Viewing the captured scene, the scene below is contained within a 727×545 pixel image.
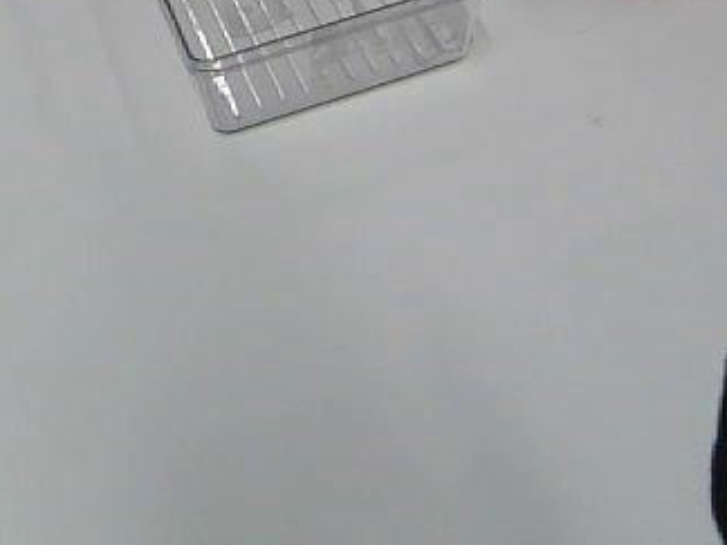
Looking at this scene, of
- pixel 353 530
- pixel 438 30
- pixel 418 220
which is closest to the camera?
pixel 353 530

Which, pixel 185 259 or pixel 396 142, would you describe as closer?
pixel 185 259

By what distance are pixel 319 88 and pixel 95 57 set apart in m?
0.110

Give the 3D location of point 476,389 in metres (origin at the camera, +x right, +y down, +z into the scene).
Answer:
(0.040, 0.040, 0.401)

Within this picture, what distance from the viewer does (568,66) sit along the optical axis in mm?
488

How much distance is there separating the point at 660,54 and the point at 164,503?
28.6 cm

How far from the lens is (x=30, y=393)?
1.317 ft

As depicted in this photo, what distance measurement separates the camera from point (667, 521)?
374 mm

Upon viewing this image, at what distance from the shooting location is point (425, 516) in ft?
1.231

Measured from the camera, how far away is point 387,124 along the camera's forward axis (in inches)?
18.54

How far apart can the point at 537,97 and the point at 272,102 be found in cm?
11.5

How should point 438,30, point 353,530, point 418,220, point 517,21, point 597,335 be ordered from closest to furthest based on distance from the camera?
point 353,530 → point 597,335 → point 418,220 → point 438,30 → point 517,21

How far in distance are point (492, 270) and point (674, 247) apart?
2.77 inches

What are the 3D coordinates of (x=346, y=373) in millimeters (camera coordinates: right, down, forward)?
(-6, 36, 405)

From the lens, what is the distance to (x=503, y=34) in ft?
1.644

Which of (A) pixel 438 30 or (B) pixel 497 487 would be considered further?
(A) pixel 438 30

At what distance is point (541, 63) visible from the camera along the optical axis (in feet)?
1.606

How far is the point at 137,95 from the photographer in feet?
1.585

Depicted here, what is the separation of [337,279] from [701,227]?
142 mm

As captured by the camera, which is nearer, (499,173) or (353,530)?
(353,530)

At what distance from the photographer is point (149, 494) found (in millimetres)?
380

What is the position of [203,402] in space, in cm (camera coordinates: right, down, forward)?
(-5.7, 4.6, 39.8)

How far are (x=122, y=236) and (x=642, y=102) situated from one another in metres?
0.227
